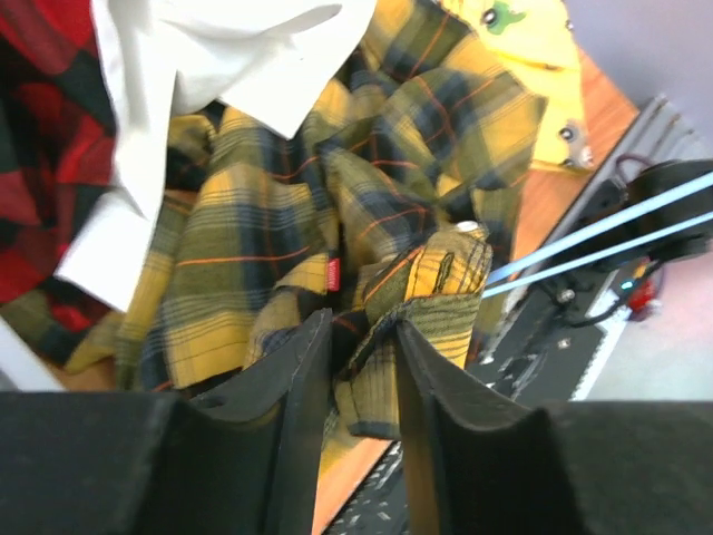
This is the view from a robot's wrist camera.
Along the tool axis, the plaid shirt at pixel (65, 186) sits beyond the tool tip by 11.9 cm.
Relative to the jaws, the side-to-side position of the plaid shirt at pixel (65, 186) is 18.1 cm to the left.
